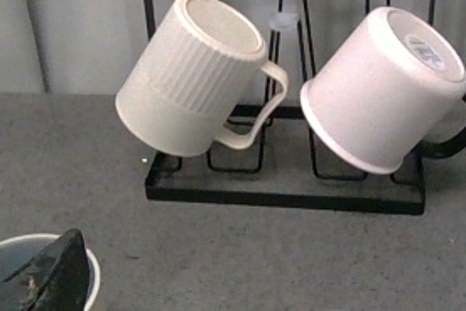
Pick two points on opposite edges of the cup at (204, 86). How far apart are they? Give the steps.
True size ≈ 11.6 cm
Edge pixels: (164, 152), (247, 19)
Size in pixels = sqrt((247 - 164)^2 + (152 - 19)^2) = 157 px
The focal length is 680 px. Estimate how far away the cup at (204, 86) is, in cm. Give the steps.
Distance from the camera = focal length * true size / size in pixels = 680 * 11.6 / 157 = 50.2 cm
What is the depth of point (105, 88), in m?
0.70
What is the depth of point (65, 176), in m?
0.58
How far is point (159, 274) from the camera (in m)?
0.48
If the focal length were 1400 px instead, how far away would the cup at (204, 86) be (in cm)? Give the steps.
Distance from the camera = focal length * true size / size in pixels = 1400 * 11.6 / 157 = 103.4 cm
